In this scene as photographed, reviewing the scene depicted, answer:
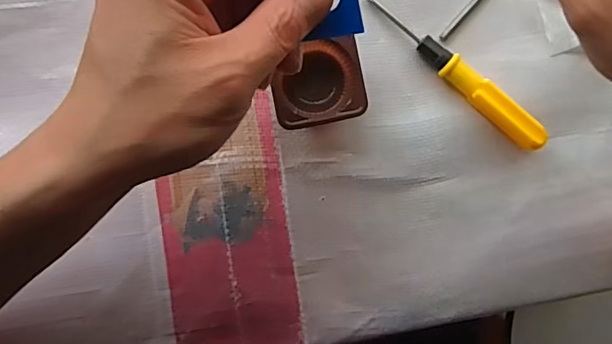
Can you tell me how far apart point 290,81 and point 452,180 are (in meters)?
0.123

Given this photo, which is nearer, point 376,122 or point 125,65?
point 125,65

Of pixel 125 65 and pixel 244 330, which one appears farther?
pixel 244 330

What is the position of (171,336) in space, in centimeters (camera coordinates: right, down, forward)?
(-7.9, 9.7, 31.5)

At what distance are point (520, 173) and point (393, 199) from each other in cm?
8.7

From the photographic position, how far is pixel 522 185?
0.319m

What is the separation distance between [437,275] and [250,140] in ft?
0.483

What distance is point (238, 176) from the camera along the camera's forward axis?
307 mm

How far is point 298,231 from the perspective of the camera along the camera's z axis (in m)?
0.312

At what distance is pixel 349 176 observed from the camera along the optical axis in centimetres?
31.5

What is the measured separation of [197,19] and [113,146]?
0.177 feet

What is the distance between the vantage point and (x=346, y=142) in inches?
12.36

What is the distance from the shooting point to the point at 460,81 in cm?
30.0

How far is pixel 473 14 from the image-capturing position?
0.310m

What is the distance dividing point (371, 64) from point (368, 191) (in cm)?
8.2

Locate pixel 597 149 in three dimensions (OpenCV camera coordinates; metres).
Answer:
(0.198, -0.015, 0.319)

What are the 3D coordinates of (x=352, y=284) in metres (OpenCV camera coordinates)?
(0.030, 0.070, 0.318)

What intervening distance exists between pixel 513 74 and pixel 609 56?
0.131m

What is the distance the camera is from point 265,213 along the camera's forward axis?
31.1 cm

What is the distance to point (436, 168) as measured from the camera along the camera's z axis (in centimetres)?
31.7
